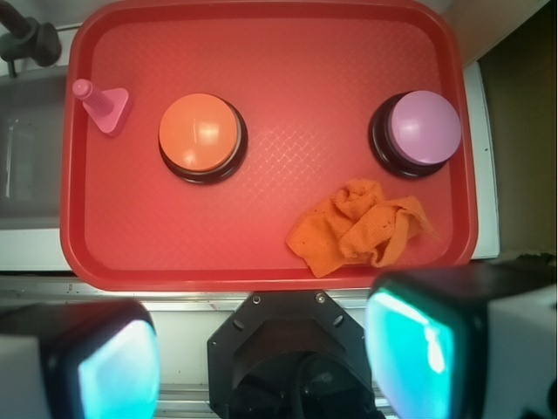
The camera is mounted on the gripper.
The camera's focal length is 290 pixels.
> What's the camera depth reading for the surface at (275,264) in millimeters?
around 278 mm
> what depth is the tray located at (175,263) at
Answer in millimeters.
around 276 mm
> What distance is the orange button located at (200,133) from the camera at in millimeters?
around 257 mm
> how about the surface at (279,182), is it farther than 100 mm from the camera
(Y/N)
Y
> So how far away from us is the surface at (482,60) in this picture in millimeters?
around 294 mm
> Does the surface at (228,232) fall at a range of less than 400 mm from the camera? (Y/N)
Y
